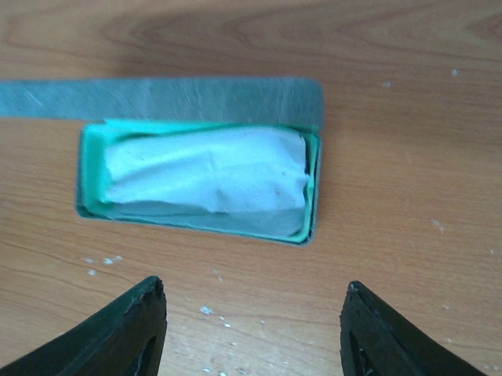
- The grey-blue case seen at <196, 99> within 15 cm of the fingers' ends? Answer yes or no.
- Yes
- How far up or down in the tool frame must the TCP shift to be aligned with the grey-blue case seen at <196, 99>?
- 4.8 cm up
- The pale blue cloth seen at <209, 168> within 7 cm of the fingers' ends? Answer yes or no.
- No
